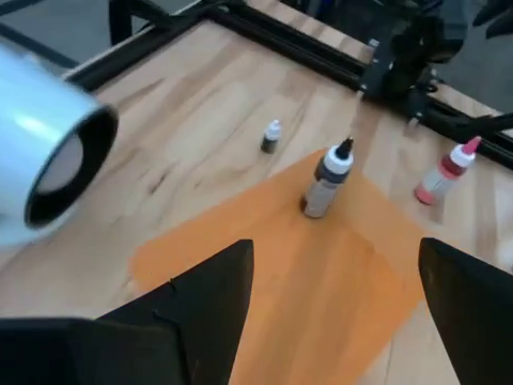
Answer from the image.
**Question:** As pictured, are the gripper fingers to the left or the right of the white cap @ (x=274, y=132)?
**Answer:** right

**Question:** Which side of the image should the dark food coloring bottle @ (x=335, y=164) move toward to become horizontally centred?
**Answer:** left

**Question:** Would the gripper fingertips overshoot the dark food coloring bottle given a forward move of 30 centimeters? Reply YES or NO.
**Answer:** YES

